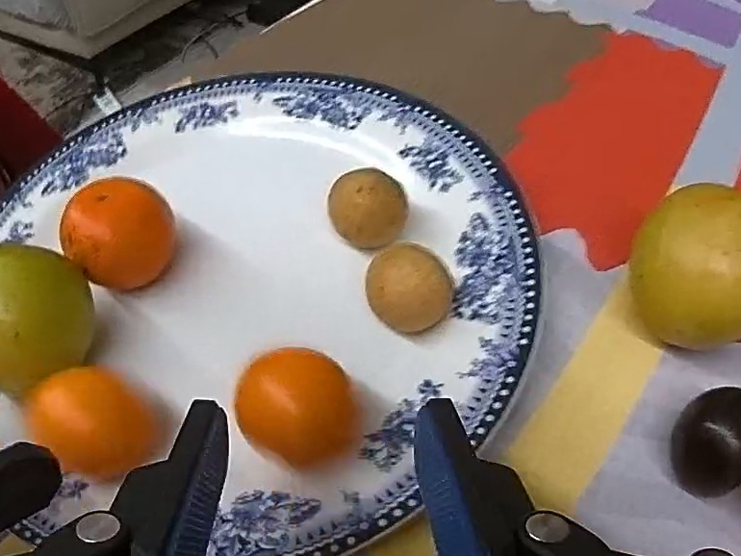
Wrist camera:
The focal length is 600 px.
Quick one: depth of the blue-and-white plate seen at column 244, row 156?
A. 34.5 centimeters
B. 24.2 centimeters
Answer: B. 24.2 centimeters
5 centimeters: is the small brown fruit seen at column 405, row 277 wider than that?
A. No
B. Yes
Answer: A. No
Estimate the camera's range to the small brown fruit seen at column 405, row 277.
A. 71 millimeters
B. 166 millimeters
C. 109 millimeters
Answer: B. 166 millimeters
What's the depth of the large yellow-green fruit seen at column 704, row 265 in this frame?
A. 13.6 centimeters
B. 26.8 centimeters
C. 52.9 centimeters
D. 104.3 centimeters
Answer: A. 13.6 centimeters
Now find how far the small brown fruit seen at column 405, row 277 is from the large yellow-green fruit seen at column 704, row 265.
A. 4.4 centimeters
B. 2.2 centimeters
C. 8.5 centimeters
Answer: C. 8.5 centimeters
